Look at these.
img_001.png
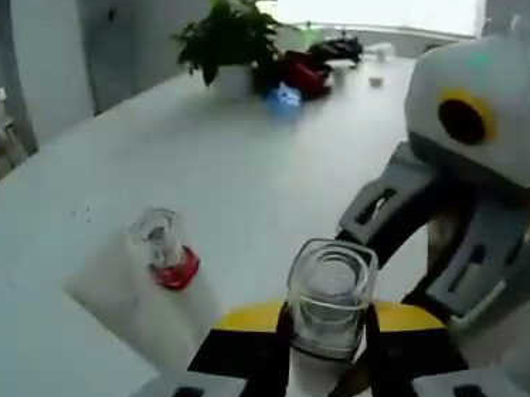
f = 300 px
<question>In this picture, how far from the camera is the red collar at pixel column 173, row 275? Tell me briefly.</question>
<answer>Estimated at 0.216 m.</answer>
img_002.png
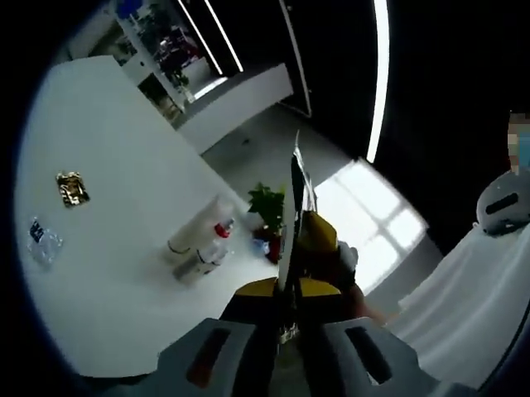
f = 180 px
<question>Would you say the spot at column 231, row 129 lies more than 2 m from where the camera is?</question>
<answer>Yep</answer>
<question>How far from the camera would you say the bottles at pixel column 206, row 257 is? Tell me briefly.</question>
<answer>Estimated at 0.277 m.</answer>
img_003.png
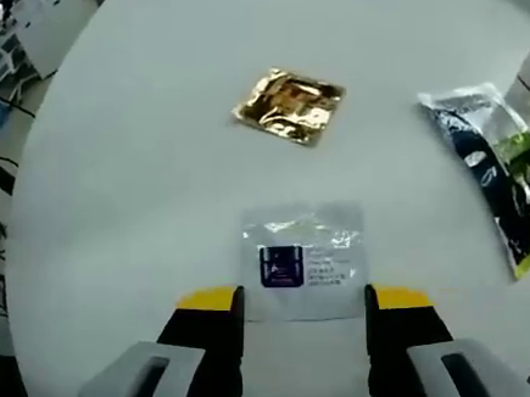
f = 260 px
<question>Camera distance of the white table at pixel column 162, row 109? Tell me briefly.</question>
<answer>Looks like 0.193 m.</answer>
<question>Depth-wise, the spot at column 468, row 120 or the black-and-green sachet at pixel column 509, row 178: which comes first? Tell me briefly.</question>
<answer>the black-and-green sachet at pixel column 509, row 178</answer>
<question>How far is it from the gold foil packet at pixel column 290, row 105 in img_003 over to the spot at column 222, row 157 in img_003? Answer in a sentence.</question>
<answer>That's roughly 0.063 m.</answer>
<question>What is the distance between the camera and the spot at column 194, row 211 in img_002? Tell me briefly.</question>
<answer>Roughly 0.568 m.</answer>
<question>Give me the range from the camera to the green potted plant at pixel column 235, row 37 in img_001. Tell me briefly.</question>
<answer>Roughly 0.800 m from the viewpoint.</answer>
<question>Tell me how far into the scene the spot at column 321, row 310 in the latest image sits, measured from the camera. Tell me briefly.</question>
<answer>Roughly 0.121 m.</answer>
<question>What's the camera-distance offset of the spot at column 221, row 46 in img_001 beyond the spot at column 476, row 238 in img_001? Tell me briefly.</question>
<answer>Close to 0.687 m.</answer>
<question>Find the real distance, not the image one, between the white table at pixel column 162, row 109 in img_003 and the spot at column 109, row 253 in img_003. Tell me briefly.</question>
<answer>Around 0.120 m, point to point.</answer>
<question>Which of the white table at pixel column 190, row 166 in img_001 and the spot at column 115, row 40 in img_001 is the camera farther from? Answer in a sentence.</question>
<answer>The spot at column 115, row 40 in img_001 lies farther out.</answer>
